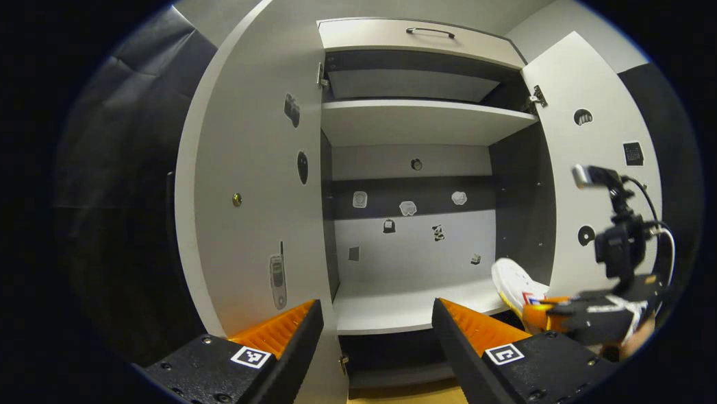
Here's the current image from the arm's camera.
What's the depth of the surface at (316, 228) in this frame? About 28.2 centimetres.
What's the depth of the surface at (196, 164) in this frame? About 7.6 centimetres.
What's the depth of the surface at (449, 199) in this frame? About 59.2 centimetres.
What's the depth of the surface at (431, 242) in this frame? About 60.0 centimetres.
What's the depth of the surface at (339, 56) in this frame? About 39.5 centimetres.
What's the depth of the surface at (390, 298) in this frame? About 48.6 centimetres.
